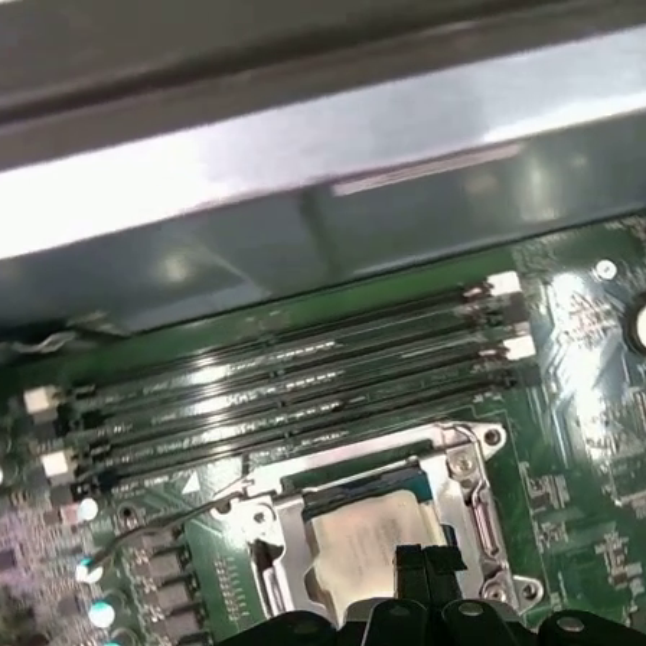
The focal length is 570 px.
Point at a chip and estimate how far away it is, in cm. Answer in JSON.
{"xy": [356, 541], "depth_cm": 18.7}
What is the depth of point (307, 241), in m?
0.117
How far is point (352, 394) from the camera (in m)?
0.192
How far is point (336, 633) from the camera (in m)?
0.109
